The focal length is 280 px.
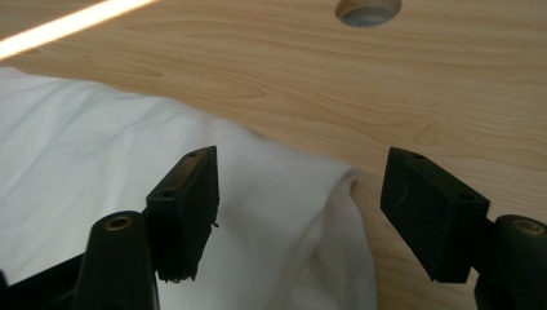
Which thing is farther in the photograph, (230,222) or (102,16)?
(102,16)

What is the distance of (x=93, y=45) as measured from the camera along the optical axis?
0.281m

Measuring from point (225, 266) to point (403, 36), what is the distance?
0.188m

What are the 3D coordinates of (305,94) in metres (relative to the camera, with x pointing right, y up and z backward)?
(0.022, 0.040, -0.189)

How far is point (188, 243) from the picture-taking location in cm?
7.4

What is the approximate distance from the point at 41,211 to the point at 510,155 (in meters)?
0.280

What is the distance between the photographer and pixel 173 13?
0.911ft

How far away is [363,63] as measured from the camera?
0.191 m

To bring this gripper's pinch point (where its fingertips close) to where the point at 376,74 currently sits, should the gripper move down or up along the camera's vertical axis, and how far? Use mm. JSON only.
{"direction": "up", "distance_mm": 60}

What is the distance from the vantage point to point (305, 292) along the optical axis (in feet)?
0.346

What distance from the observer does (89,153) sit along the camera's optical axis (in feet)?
0.655

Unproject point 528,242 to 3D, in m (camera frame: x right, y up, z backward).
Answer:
(0.053, -0.018, -0.058)

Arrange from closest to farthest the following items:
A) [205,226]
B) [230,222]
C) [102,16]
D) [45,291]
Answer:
1. [45,291]
2. [205,226]
3. [230,222]
4. [102,16]

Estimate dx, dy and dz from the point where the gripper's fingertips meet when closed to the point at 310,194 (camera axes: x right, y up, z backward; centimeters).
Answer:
(0.9, -1.2, -1.9)

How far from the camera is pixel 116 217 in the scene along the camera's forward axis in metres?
0.069

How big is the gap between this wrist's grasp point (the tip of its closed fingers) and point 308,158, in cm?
4.9

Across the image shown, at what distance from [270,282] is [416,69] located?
0.157 m

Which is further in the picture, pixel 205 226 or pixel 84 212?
pixel 84 212

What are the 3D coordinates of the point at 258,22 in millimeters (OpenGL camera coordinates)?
(-12, 113, -239)

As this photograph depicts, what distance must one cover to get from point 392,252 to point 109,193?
0.556ft

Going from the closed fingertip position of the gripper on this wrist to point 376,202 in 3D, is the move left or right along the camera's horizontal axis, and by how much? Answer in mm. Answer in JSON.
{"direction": "right", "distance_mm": 44}

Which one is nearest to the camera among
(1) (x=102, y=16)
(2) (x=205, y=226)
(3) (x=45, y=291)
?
(3) (x=45, y=291)

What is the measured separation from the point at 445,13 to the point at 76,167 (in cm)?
28.3

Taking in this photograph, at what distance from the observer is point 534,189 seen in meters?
0.130

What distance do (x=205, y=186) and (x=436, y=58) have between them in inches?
6.75

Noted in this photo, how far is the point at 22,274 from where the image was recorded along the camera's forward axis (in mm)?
164

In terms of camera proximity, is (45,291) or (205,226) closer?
(45,291)
